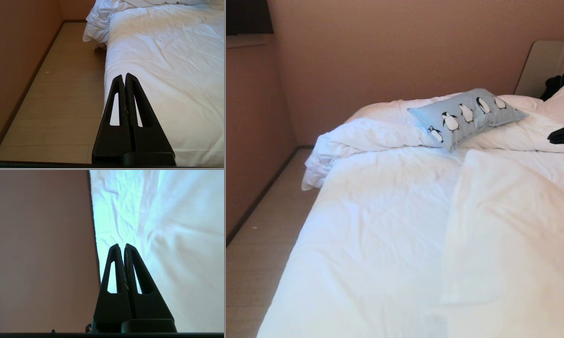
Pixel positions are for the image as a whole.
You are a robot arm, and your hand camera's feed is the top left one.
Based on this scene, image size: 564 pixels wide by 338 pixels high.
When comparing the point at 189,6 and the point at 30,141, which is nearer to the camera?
the point at 30,141

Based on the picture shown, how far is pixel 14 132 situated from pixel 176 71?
1121mm

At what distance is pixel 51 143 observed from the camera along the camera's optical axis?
1000mm

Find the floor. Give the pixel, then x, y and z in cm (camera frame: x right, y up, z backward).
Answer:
(66, 93), at (-39.9, -8.4, -131.6)

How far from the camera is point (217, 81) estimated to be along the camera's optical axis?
0.527 m

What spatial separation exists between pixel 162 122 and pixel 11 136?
3.515ft

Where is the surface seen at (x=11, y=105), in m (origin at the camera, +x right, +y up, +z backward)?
(-0.763, -0.164, -1.127)

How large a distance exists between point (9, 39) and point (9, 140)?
2.396ft

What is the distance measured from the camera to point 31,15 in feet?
4.785

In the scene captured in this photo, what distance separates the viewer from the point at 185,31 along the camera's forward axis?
2.685ft

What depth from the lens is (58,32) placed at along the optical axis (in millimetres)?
2159

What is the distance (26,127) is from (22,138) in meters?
0.082

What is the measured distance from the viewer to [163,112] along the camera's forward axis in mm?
437

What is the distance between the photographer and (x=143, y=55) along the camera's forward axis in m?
0.647

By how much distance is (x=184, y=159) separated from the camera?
38.9 cm

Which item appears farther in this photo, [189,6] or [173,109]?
[189,6]

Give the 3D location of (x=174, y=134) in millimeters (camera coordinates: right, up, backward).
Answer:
(166, -135, -402)

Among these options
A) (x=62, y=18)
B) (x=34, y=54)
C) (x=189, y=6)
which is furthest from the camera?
(x=62, y=18)
